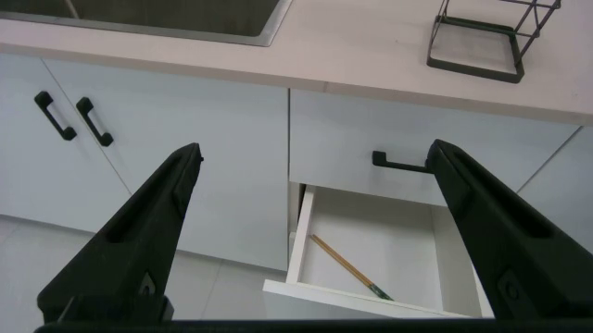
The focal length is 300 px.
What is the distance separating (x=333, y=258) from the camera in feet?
2.033

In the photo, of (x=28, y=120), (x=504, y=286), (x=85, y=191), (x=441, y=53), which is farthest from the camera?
(x=85, y=191)

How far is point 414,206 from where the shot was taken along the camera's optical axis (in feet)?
2.267

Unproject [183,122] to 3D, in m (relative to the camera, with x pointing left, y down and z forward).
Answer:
(0.174, -0.074, 0.468)

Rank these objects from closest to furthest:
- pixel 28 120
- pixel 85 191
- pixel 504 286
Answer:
pixel 504 286 → pixel 28 120 → pixel 85 191

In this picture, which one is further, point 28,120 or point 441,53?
point 28,120

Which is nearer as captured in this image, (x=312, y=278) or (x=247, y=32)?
(x=247, y=32)

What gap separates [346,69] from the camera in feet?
1.228

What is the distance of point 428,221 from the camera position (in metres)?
0.665

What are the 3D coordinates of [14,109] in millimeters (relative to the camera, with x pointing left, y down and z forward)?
(493, -106, 521)

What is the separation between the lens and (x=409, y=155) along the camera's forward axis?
1.429 feet

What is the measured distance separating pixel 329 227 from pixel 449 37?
414mm

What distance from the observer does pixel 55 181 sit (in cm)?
68.8

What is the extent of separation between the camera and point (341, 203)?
2.273 feet

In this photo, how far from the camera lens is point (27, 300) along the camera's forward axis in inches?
34.48

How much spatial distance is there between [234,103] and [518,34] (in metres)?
0.408

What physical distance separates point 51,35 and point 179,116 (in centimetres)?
19.7

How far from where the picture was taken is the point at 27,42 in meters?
0.403

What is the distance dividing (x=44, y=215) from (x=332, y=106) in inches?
35.65

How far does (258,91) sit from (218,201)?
0.965 ft

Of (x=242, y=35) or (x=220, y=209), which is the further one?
(x=220, y=209)

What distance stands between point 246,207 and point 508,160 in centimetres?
44.8

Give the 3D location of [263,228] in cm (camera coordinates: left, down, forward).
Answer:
(7.1, 12.9, 66.1)
